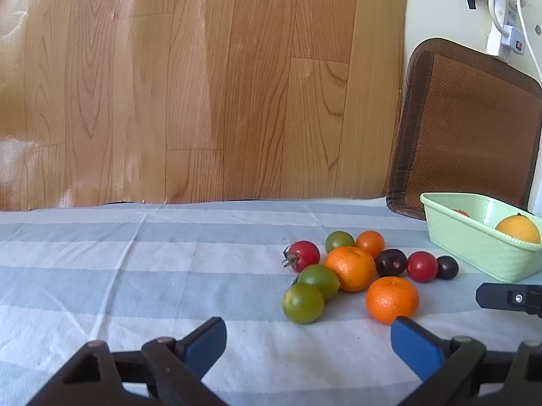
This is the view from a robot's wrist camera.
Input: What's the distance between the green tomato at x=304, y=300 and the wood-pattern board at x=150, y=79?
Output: Around 15.6 inches, point to point.
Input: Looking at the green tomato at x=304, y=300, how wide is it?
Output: Around 1.1 inches, I'd say.
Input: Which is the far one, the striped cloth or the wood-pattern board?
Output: The wood-pattern board is farther.
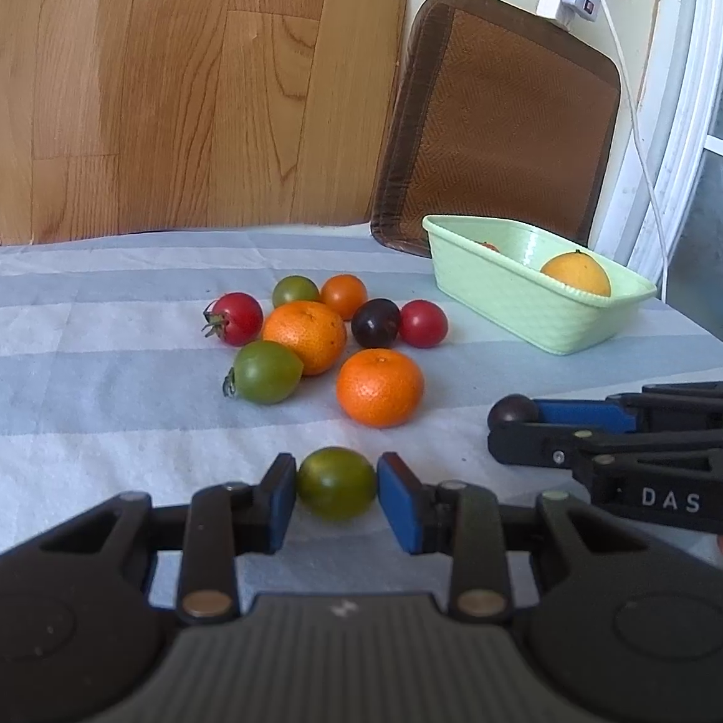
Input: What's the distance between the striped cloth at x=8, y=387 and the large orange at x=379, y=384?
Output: Around 6.9 inches, point to point.
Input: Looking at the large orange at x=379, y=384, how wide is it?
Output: Around 1.5 inches, I'd say.
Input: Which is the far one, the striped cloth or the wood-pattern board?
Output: The wood-pattern board is farther.
